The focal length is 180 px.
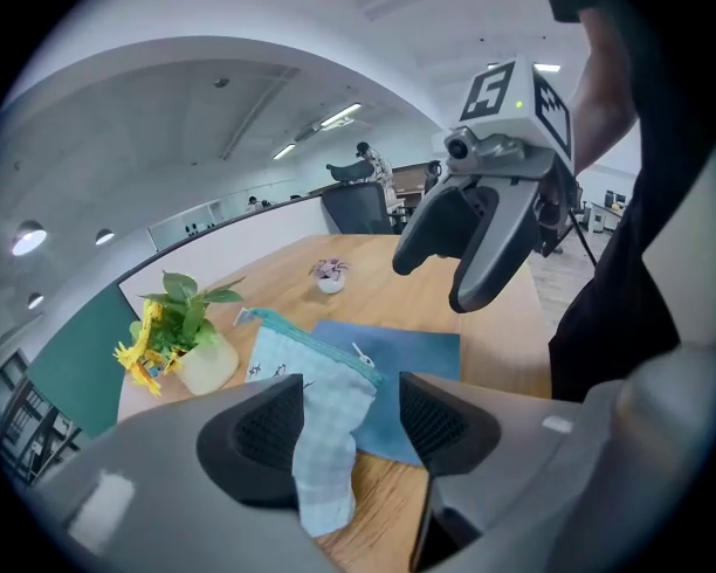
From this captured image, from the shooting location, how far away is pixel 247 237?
74.4 cm

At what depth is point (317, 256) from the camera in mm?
640

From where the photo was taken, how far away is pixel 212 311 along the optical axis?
43.2 cm

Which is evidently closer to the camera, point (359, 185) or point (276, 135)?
point (359, 185)

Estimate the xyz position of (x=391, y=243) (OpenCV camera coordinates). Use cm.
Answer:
(11.9, -15.2, 61.3)

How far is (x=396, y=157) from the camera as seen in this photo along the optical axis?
11.601 ft

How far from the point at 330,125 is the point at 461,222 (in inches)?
200.38

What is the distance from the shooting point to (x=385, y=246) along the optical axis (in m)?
0.606

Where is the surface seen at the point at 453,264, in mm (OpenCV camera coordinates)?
(234, -53, 402)

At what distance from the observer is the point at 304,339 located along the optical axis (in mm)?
142

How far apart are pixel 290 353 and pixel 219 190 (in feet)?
19.787

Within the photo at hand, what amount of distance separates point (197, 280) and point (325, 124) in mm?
4700

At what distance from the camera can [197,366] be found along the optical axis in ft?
0.607

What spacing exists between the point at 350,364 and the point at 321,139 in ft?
19.379

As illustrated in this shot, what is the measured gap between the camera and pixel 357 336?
9.84 inches

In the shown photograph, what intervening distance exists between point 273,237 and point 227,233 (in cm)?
23.2

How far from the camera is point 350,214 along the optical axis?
1136 millimetres

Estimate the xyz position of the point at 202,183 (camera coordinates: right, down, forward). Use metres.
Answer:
(-4.212, -2.848, 3.439)

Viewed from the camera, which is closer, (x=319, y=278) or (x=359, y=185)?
(x=319, y=278)

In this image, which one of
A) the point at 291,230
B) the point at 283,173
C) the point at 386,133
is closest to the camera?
the point at 291,230

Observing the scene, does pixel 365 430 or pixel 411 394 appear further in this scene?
pixel 365 430

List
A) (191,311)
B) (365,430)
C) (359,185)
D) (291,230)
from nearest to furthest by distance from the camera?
(365,430), (191,311), (291,230), (359,185)

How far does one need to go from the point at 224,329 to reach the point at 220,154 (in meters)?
6.160
